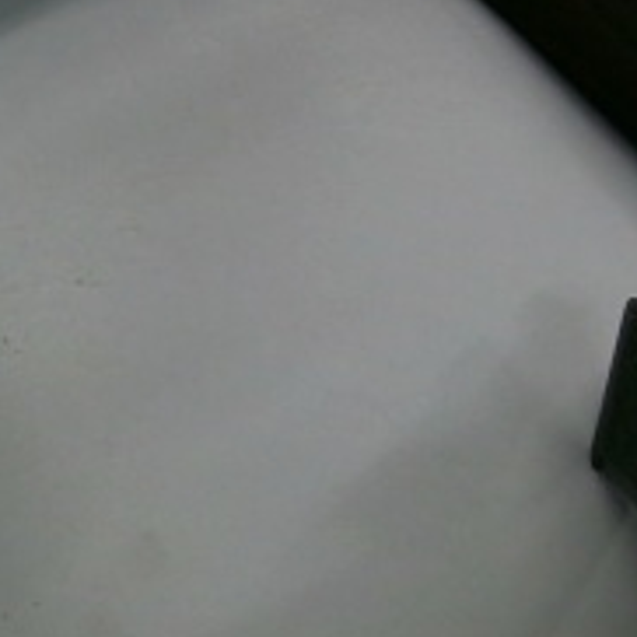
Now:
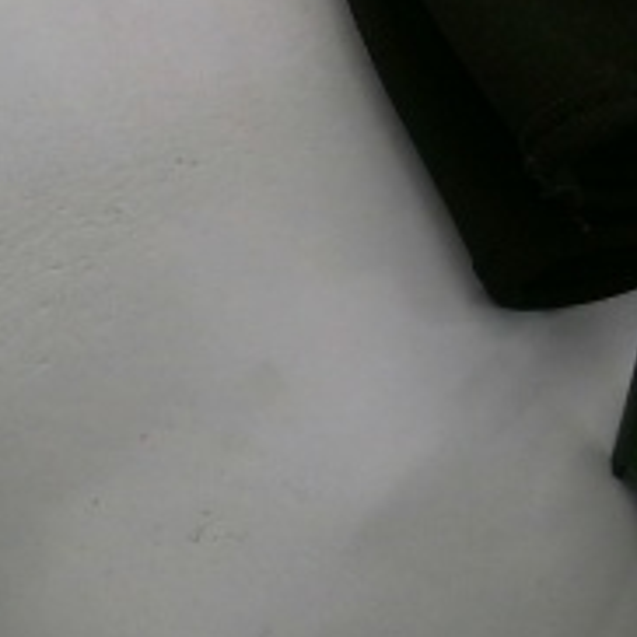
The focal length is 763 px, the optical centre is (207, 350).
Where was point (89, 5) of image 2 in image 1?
out of view
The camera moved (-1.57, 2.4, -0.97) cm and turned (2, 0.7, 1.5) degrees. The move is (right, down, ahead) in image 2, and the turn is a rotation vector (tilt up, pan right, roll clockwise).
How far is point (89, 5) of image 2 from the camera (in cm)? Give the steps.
Same point in image 1: out of view, so can't triangulate
Depth ~ 13.5 cm
